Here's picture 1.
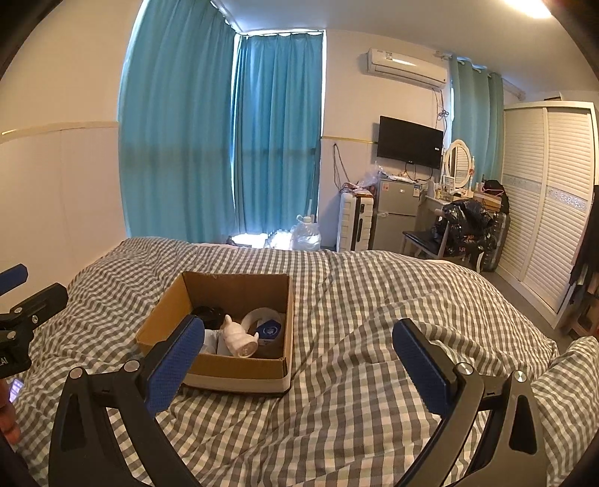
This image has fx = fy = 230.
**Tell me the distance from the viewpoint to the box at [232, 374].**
Approx. 10.3 inches

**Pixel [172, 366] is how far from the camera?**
Approx. 2.8 inches

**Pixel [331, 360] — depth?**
Approx. 12.7 inches

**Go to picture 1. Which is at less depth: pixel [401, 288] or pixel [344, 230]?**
Pixel [401, 288]

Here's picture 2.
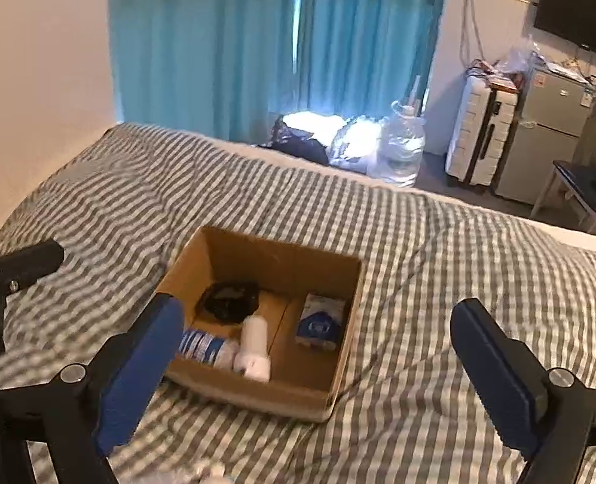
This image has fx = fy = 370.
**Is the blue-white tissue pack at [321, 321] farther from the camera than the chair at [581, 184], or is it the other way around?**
The chair

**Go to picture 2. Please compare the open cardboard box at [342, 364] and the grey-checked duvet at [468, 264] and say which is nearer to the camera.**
The open cardboard box

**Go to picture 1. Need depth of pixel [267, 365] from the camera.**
Approx. 9.9 inches

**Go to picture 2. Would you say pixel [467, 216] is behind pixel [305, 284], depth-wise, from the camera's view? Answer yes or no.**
Yes

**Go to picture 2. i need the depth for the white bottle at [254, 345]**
Approx. 17.3 inches

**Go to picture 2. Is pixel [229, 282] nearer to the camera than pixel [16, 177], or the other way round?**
Pixel [229, 282]

